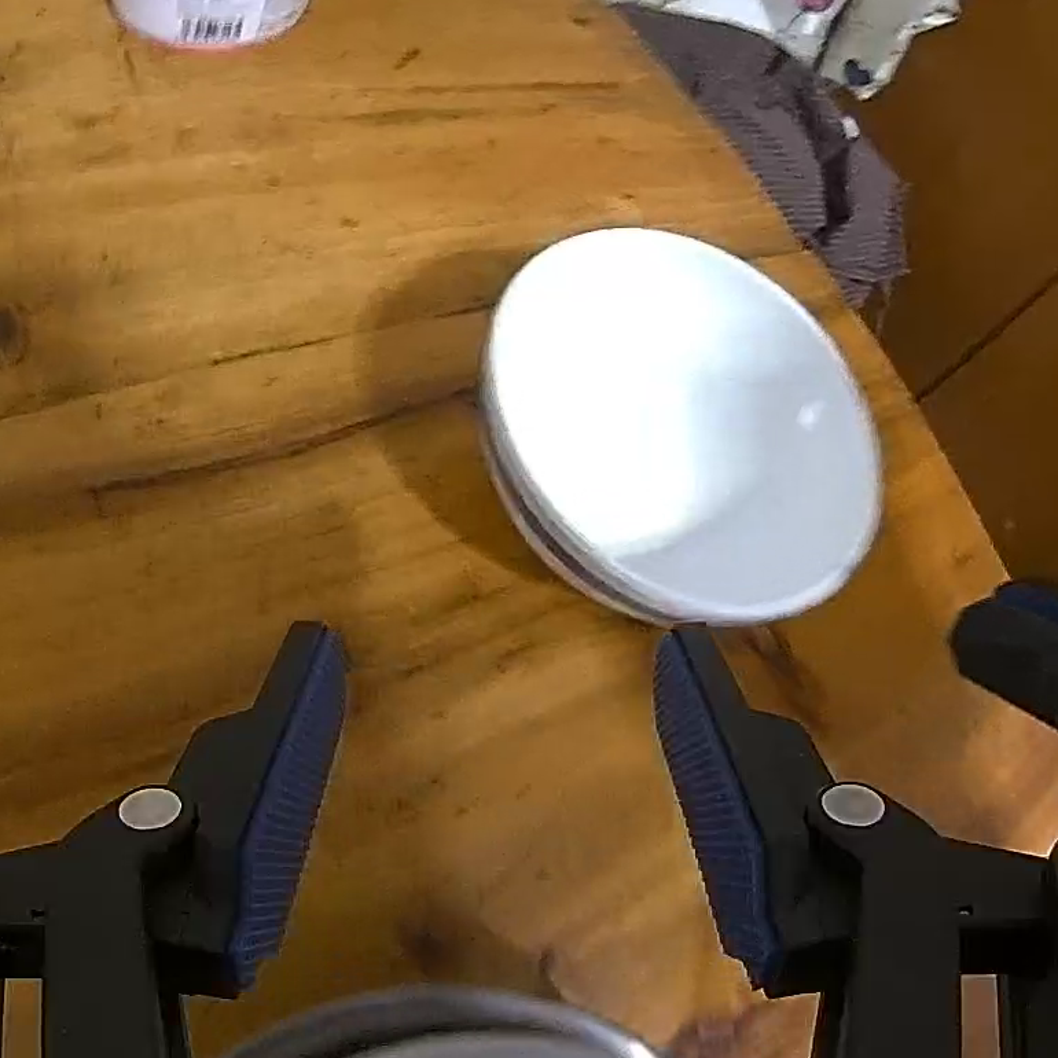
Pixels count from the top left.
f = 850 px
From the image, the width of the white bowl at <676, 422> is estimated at 112 millimeters.
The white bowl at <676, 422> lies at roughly 248 millimeters from the camera.
